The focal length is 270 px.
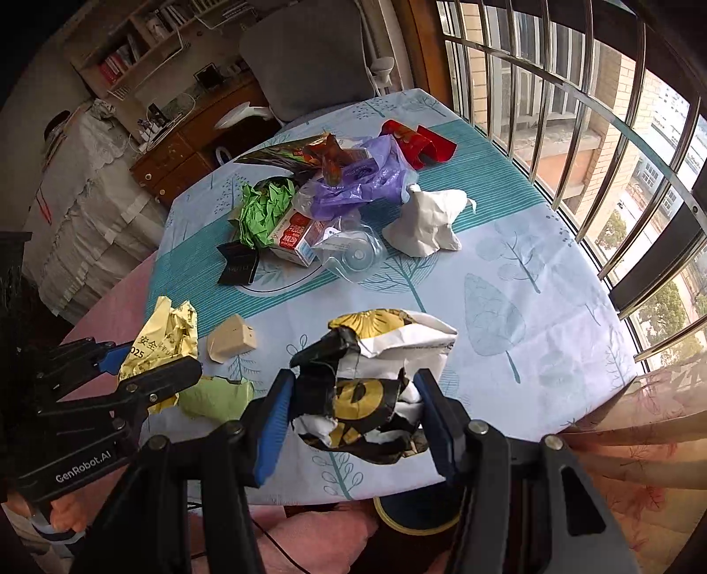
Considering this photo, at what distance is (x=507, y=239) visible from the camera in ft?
0.84

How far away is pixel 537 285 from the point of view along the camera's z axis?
0.748ft

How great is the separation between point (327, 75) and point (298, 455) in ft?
3.61

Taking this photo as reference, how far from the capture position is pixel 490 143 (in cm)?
32.5

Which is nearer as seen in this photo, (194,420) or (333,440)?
(333,440)

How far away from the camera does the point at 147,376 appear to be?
0.348 ft

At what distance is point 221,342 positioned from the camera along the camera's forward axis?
28.1 cm

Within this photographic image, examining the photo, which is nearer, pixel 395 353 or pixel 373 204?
pixel 395 353

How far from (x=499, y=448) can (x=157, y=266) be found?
0.59 metres

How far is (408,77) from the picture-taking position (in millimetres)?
755

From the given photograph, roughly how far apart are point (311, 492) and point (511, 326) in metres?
0.25

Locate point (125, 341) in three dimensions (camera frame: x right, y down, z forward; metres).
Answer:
(-0.697, 0.114, 0.598)

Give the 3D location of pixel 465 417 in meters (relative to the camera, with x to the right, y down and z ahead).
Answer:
(0.038, 0.039, 0.081)

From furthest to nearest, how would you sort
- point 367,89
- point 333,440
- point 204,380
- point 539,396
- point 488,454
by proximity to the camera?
1. point 367,89
2. point 204,380
3. point 539,396
4. point 333,440
5. point 488,454

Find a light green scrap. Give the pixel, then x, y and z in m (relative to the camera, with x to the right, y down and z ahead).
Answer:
[217, 398], at (-0.150, 0.103, 0.256)

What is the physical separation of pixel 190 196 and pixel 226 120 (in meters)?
0.41

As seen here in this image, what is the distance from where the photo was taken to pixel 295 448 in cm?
23.3

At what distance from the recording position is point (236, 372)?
0.29 m
